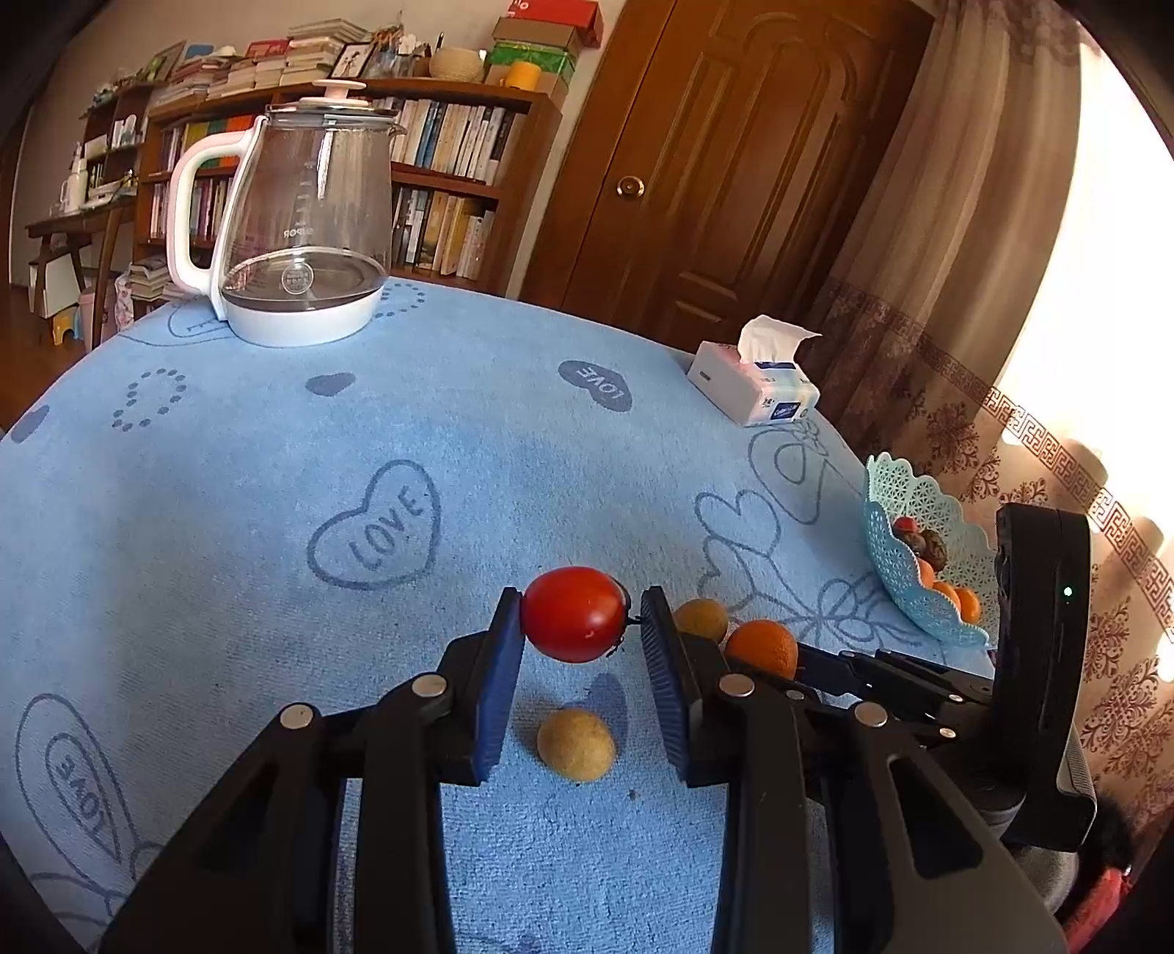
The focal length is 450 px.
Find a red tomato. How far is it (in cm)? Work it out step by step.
Position in the image: (572, 610)
Endpoints: (574, 566), (574, 662)
Span in the image = 662 - 566 = 96 px
Real span ≈ 2.5 cm
Distance from the camera = focal length * real span / span in the image = 450 * 2.5 / 96 = 11.7 cm
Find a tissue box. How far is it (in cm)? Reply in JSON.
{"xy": [764, 392], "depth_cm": 38.8}
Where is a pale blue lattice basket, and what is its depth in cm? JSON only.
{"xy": [894, 492], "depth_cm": 36.2}
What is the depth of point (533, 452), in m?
0.27
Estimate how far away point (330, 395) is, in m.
0.24
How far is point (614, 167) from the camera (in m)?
1.01
